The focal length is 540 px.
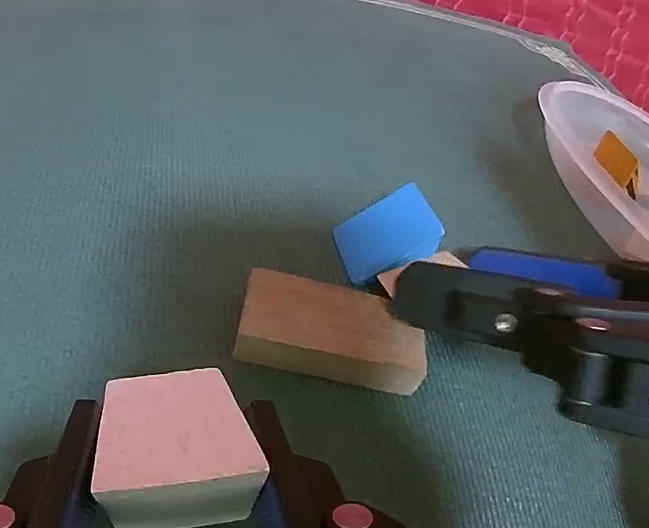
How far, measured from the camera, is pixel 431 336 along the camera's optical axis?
0.189m

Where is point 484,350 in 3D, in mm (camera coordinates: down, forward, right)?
(31, 192, 60)

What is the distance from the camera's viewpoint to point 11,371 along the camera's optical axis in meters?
0.132

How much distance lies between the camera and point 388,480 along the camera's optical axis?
145 millimetres

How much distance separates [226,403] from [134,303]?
66mm

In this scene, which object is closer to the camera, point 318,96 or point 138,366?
point 138,366

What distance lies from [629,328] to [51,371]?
145mm

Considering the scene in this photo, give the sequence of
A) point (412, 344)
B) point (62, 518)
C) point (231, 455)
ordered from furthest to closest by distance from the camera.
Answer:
point (412, 344) → point (231, 455) → point (62, 518)

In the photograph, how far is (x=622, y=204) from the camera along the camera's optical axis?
0.240 metres

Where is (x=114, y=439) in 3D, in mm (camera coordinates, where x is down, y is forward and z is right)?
(35, 95, -39)

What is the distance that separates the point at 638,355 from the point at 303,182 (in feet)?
0.545

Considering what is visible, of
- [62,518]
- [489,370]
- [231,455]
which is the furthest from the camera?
[489,370]

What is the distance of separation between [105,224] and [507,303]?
0.138 meters

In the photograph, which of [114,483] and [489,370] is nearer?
[114,483]

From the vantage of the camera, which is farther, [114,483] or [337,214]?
[337,214]

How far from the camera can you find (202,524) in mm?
93

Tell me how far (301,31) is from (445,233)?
0.692 ft

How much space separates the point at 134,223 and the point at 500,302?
12.8cm

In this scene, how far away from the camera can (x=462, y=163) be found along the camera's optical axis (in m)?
0.285

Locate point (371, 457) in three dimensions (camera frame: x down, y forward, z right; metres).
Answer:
(0.055, 0.149, 0.016)

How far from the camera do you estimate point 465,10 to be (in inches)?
22.00

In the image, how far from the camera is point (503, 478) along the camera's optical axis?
156 mm

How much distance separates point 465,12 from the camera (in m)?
0.559
